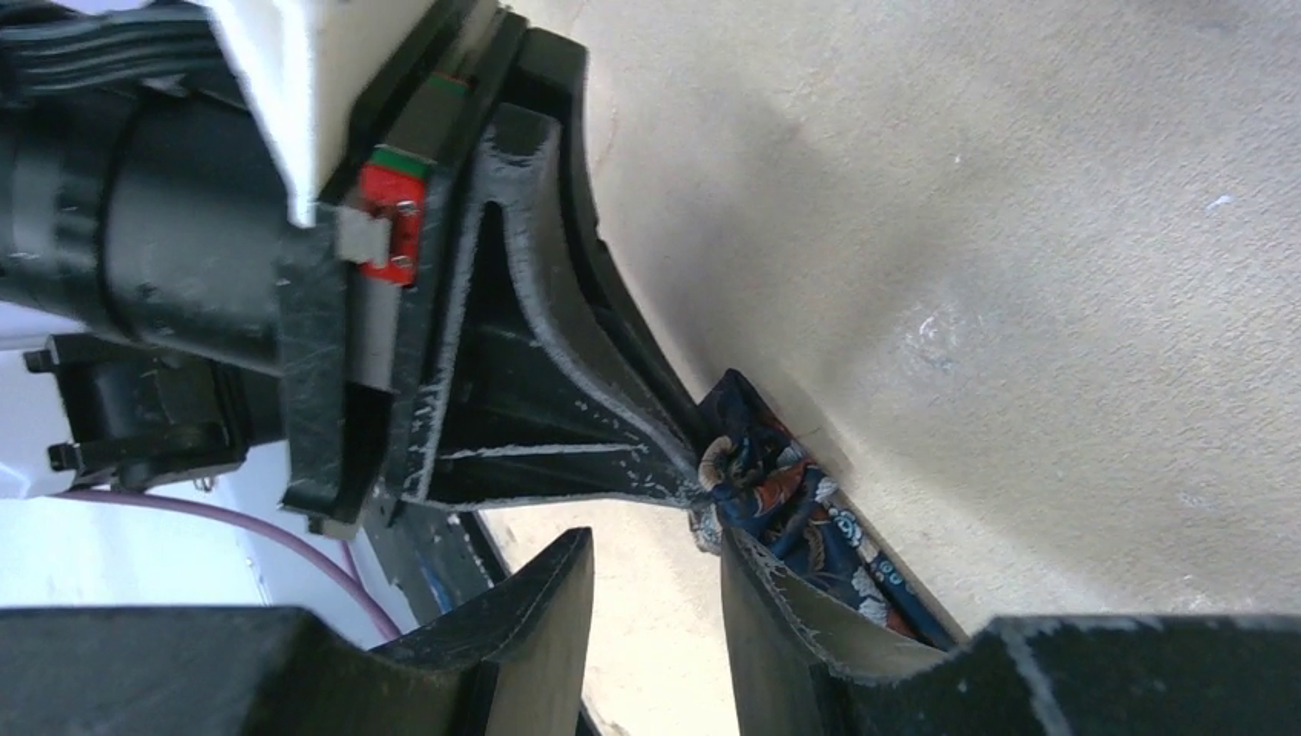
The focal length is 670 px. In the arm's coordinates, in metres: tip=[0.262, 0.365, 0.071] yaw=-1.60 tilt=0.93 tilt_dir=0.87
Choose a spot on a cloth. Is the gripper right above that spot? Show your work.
Cloth: pixel (774, 494)
Spot straight below the gripper: (776, 486)
Offset right in the picture ≈ 0.002 m
Offset up in the picture ≈ -0.001 m
Picture right, in the arm's axes = (cos(yaw), sin(yaw)) = (cos(-1.60), sin(-1.60)) = (-0.029, -1.000)
Picture up, in the arm's axes = (-sin(yaw), cos(yaw)) = (1.000, -0.029)
Move = offset right × picture right + offset up × picture up = 0.002 × (-0.029, -1.000) + (-0.001) × (1.000, -0.029) = (-0.001, -0.002) m
Goal = tip + move = (0.262, 0.365) + (-0.001, -0.002) = (0.261, 0.363) m
Distance to move = √((-0.001)² + (-0.002)²) = 0.002 m
Lined up (within 0.02 m)? 0.002 < 0.02, so yes
